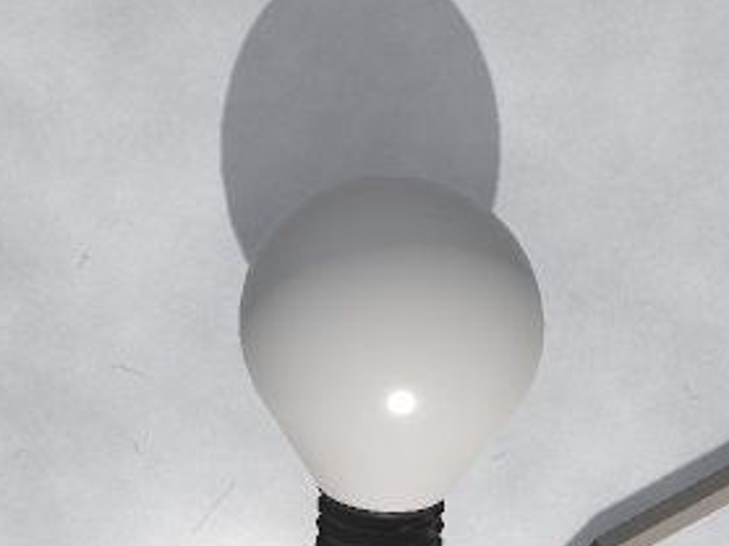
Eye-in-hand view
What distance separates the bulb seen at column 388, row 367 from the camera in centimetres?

about 18.7 cm

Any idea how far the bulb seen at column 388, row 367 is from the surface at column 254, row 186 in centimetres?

about 6.6 cm

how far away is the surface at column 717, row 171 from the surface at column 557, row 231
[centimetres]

about 3.7 cm

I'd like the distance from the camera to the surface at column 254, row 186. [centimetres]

about 23.5 cm

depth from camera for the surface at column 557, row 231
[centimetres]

about 24.8 cm

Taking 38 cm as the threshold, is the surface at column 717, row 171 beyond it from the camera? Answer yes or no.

no

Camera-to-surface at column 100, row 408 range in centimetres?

about 24.0 cm

